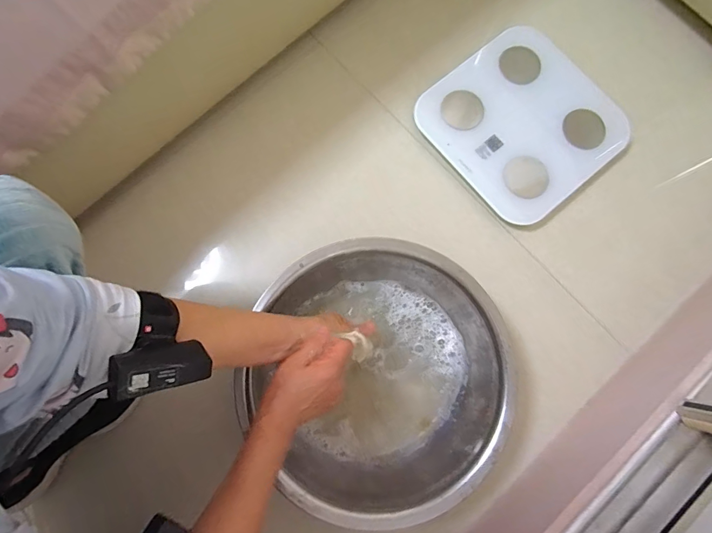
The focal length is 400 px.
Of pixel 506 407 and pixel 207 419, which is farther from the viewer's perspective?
pixel 207 419

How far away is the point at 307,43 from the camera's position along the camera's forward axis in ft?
2.314

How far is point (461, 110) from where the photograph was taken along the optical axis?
64.9 cm

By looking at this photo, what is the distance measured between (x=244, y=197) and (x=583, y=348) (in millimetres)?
570

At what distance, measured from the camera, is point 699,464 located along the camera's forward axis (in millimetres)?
457

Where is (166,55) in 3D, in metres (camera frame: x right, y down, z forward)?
(-0.232, -0.257, 0.491)

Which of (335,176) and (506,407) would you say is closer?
(506,407)

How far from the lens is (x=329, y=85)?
0.690m

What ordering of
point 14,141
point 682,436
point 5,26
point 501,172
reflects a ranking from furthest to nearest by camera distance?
point 501,172, point 682,436, point 14,141, point 5,26

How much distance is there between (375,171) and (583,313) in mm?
386

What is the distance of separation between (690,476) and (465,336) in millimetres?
287

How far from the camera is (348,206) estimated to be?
2.161ft

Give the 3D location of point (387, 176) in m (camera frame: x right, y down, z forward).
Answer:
(0.052, -0.147, 0.658)

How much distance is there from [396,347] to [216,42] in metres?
0.486

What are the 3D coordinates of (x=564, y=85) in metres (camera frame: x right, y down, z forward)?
(0.344, -0.298, 0.663)

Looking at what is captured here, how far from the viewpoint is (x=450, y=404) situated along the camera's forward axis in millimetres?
576

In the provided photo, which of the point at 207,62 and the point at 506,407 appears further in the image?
the point at 207,62

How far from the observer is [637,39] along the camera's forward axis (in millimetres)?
754

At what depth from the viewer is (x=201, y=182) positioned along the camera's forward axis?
650 millimetres

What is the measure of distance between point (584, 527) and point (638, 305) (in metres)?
0.330

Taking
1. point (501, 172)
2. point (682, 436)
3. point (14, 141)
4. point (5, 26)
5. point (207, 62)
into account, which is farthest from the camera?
point (501, 172)

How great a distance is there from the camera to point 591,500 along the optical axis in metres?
0.457
